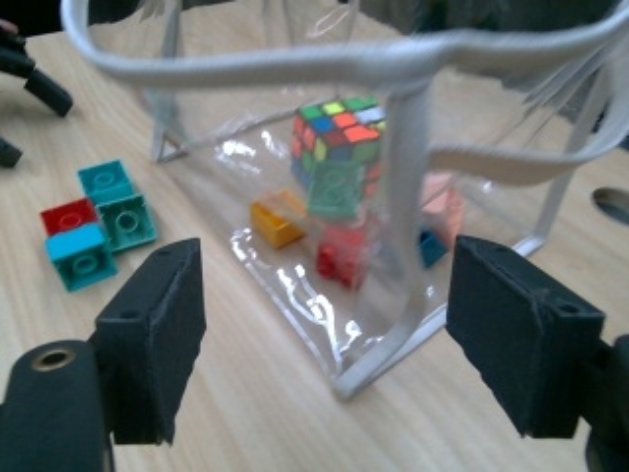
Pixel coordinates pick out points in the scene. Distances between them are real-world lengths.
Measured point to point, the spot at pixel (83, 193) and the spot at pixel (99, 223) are 2.7 inches apart.
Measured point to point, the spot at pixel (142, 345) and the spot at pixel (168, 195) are 10.9 inches apart.
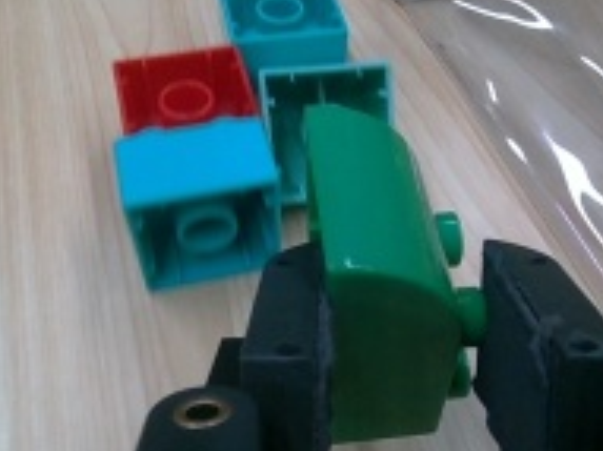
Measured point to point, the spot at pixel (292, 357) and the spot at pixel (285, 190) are 3.9 inches apart.
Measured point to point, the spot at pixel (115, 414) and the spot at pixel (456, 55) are 5.7 inches apart.
